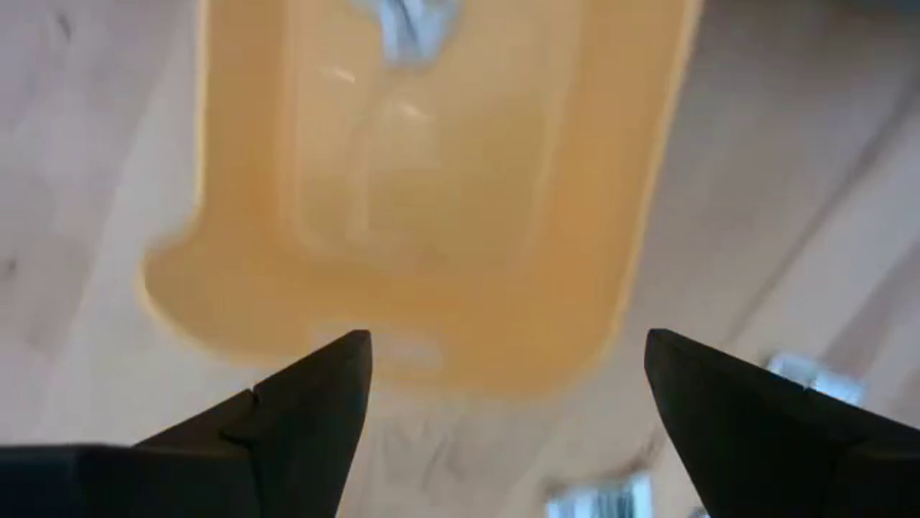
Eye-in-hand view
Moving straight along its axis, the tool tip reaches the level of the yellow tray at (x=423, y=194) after 10 centimeters.
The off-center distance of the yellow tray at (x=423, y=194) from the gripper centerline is 3 centimeters left.
